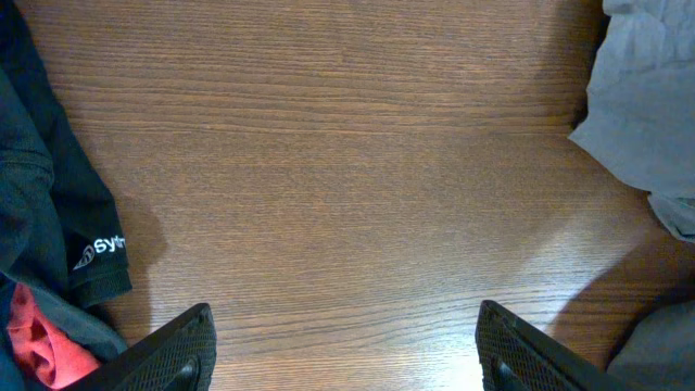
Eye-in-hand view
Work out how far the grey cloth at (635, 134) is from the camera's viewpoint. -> ~28.0 centimetres.
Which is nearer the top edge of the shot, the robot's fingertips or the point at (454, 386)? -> The robot's fingertips.
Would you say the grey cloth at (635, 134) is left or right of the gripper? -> Right.
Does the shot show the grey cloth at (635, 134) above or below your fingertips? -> Above.
